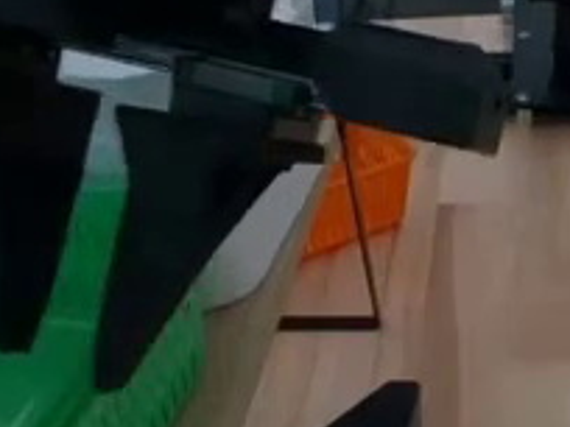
Q: what's the gap in depth from point 20,260 to point 236,269
In mm, please. Answer in JSON.
A: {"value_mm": 105}
Q: In three-dimensional space, how far apart are point 554,54 and point 20,260 in mm? Answer in JSON.
A: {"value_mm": 540}
Q: Where along the depth axis is point 554,54, counting from the camera in mm? Answer in JSON.
A: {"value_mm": 694}
Q: When you look at this photo, can you tell me which of the two, point 473,233 or point 54,308, is positioned farther away from the camera that took it? Answer in JSON.
A: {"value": "point 473,233"}
Q: Could you tell me how far apart point 99,341 and point 236,269 really are in mm? Answer in JSON.
A: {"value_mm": 120}
Q: distance from camera to point 99,341 in mm? Answer in JSON.
A: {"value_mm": 241}
Q: depth from camera for point 512,316
In mm, please. Answer in JSON.
A: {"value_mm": 537}
